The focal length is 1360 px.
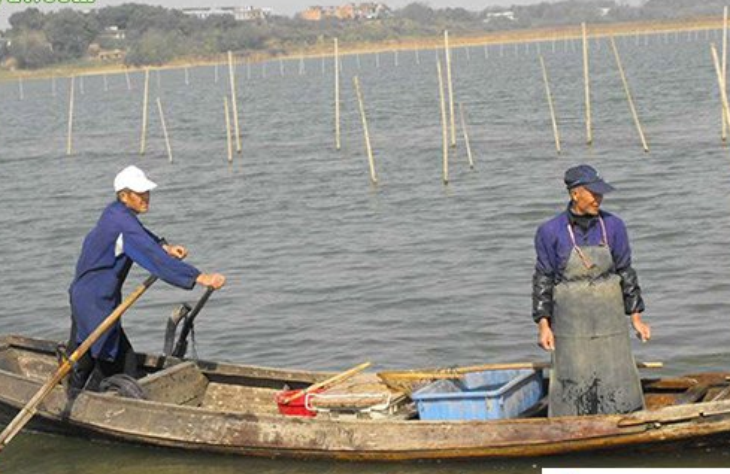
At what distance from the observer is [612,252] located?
313 inches

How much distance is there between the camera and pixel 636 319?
26.8ft

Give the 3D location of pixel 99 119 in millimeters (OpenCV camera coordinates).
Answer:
(-10878, -4797, 55789)

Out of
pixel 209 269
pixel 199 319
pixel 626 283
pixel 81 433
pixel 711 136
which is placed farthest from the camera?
pixel 711 136

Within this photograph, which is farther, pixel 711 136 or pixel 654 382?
pixel 711 136

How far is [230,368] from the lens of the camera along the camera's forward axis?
407 inches

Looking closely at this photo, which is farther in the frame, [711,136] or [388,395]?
[711,136]

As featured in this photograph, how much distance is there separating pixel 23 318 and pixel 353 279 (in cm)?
389

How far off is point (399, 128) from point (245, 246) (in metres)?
20.1

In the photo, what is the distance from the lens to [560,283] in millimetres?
8031

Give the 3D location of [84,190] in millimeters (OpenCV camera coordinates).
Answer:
(-5941, -995, 28837)

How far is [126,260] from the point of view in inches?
371

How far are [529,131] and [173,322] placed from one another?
25945mm

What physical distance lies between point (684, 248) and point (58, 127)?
126ft

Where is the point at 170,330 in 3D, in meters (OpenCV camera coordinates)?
(-1.50, 0.72, 10.52)

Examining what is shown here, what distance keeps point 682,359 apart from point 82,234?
12.7 metres

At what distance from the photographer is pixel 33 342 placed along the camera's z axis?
11.0 m

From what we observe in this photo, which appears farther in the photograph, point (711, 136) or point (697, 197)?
point (711, 136)

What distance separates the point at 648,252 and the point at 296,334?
17.6 ft

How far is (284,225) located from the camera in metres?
21.8

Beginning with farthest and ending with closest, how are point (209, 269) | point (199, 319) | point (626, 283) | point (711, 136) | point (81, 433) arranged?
1. point (711, 136)
2. point (209, 269)
3. point (199, 319)
4. point (81, 433)
5. point (626, 283)

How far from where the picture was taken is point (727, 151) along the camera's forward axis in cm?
2670

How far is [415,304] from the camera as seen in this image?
14.6 meters
